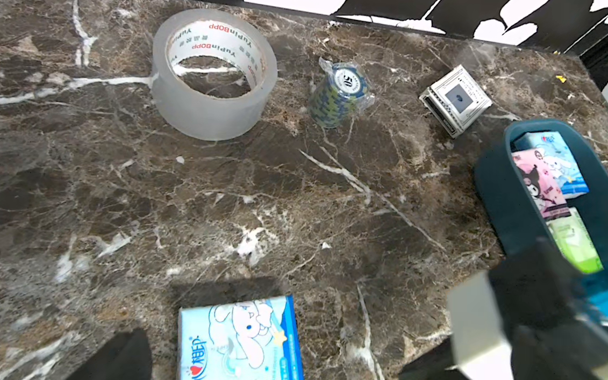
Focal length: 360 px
- What's the distance to the spot at pixel <433, 11> from the camera position? Answer in centimetres. Leave out the unit.
= 50.2
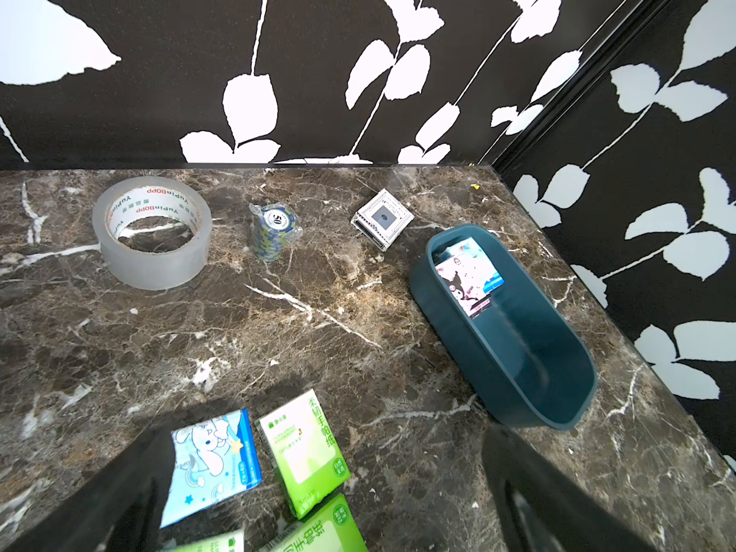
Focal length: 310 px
- What's the distance to the spot at pixel <678, 135> from the camera position? Answer in centimetres. Leave out the unit.
= 60.7
